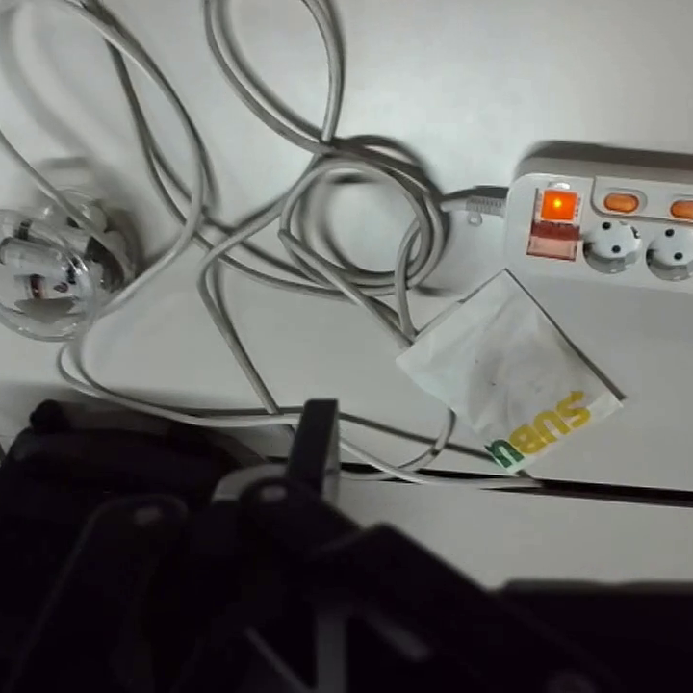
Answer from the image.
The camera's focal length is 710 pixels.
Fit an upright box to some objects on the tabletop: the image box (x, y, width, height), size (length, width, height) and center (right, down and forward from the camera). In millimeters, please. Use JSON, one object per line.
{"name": "white paper napkin packet", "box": [397, 271, 224, 202], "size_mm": [152, 121, 21], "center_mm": [135, 28, 589]}

